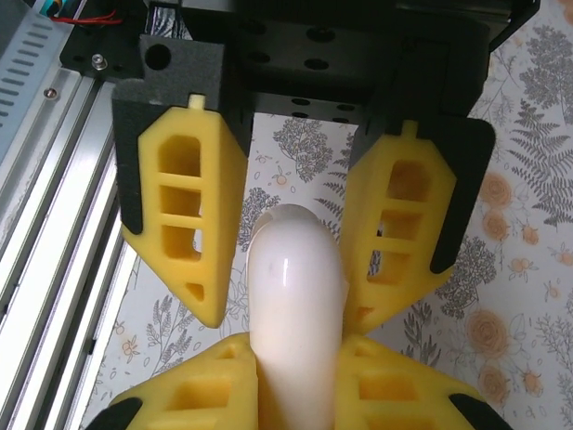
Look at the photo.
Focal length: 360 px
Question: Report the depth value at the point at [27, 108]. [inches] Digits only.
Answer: 12.3

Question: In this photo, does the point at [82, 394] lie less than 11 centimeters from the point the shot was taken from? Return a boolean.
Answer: False

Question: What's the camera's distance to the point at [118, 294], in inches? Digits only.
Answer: 10.9

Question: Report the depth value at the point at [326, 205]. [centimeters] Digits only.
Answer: 33.2

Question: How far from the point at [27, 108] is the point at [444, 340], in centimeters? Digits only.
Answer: 41.2

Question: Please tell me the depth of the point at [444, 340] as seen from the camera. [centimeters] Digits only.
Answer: 30.9

